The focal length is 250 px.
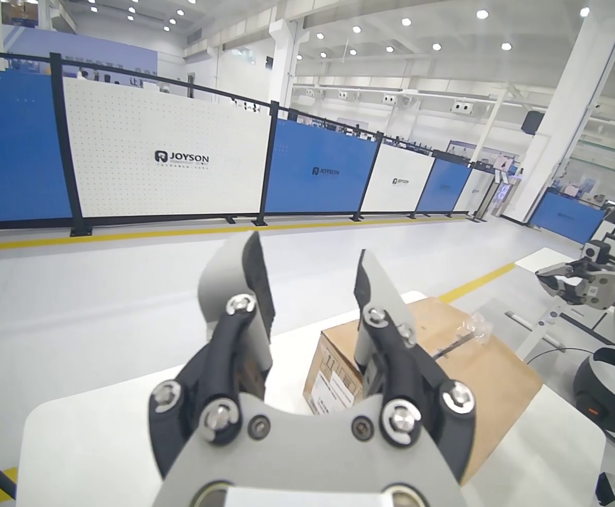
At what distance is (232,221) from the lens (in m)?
2.497

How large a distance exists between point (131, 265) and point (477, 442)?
1934 mm

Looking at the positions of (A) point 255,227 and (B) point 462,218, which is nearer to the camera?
(A) point 255,227

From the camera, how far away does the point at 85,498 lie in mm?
265

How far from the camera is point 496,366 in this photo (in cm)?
37.9

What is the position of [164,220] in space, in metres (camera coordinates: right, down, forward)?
(-1.242, -0.289, 2.115)

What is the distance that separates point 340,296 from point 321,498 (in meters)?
1.796

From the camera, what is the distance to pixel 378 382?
78 millimetres

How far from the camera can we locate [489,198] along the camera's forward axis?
494.7 cm

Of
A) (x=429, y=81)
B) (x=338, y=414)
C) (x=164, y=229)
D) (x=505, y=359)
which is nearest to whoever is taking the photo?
(x=338, y=414)

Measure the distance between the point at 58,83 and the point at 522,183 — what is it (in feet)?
22.752

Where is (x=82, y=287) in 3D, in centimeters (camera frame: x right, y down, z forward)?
(-128.4, 19.1, 135.0)

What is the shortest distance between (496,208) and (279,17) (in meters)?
6.604

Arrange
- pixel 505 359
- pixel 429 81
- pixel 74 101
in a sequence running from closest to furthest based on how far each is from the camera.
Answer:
pixel 505 359
pixel 74 101
pixel 429 81

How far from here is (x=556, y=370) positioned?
143.5 centimetres

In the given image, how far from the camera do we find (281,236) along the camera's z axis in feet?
8.203

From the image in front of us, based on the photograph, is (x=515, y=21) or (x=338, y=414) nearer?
(x=338, y=414)

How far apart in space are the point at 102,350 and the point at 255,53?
7.749 meters

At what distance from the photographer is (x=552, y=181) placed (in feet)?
15.215

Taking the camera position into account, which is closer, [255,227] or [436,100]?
[255,227]

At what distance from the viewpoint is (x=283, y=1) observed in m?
5.350

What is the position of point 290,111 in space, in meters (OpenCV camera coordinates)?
(-0.157, -1.331, 2.277)

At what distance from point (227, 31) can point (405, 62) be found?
4.576 meters
